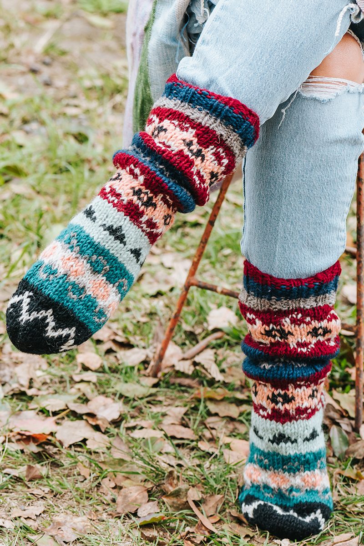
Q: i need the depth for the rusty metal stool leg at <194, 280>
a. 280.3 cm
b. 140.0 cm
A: b
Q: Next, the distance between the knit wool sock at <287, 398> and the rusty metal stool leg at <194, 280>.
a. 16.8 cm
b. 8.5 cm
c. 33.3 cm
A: c
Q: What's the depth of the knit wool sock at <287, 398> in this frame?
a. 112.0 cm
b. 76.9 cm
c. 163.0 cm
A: a
